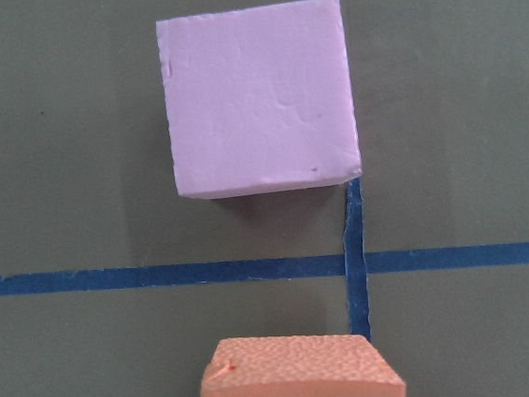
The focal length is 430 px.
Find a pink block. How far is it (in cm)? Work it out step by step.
Pixel: (256, 77)
Opposite edges: (167, 112), (350, 88)
Size in pixels = √((350 - 167)² + (112 - 88)²) = 185 px
Real size ≈ 6.1 cm
Distance from the camera = focal length · real size / size in pixels = 430 · 6.1 / 185 = 14.2 cm
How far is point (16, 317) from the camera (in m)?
0.205
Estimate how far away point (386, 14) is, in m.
0.203
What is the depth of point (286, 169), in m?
0.144
